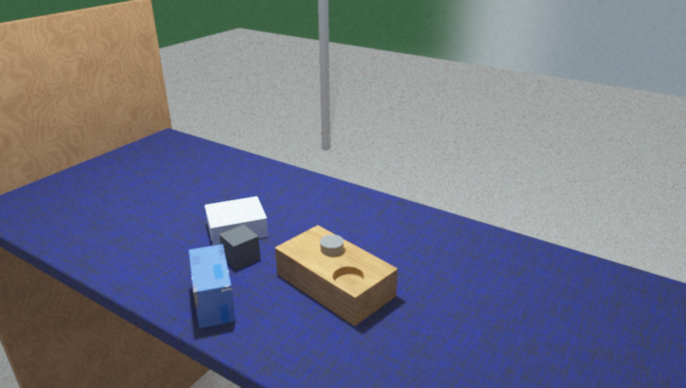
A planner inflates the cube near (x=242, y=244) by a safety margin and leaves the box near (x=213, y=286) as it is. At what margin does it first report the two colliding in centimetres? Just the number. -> 2.4
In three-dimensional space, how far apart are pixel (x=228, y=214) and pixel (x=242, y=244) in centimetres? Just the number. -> 10.7
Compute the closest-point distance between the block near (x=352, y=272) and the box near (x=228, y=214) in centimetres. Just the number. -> 9.6
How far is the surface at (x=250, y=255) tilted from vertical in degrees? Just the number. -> 0
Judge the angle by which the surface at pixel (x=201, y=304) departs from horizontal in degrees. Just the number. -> 90
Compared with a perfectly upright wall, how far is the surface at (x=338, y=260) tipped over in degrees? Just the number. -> 90
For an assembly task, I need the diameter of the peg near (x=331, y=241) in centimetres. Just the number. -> 3.7
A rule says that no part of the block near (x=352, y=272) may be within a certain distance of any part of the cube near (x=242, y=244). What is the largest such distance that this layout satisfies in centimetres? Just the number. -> 5.1
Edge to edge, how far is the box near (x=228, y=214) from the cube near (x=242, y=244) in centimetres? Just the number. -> 1.9
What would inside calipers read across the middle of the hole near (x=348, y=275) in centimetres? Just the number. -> 4.6
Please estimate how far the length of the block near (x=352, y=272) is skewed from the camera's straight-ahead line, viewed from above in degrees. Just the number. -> 45
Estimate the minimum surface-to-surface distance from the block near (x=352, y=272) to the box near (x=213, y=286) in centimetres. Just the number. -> 7.9
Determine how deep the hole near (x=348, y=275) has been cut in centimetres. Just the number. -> 1.2
